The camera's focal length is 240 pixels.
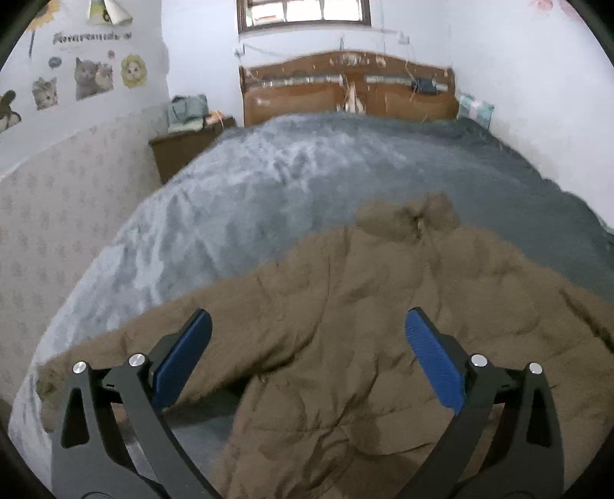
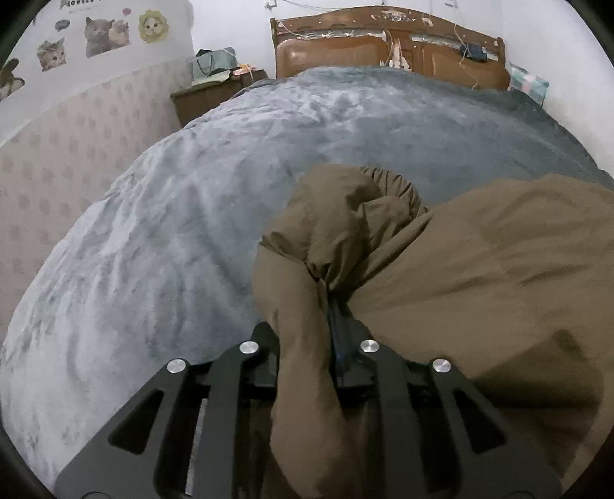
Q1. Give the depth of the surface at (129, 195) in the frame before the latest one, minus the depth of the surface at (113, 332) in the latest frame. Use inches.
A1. 45.6 in

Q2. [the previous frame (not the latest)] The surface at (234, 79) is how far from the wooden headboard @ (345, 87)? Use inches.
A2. Around 34.8 in

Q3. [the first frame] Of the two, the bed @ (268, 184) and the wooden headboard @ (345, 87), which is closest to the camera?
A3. The bed

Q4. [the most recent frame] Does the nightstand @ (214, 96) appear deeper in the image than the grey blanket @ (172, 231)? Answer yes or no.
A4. Yes

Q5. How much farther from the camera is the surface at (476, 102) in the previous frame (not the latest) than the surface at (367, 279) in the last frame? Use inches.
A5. 41.4 in

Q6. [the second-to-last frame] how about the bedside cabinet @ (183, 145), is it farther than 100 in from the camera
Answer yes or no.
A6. No

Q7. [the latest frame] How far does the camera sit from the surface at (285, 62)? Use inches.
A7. Around 50.2 in

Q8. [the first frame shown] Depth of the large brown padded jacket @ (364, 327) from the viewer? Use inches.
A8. Around 9.3 in

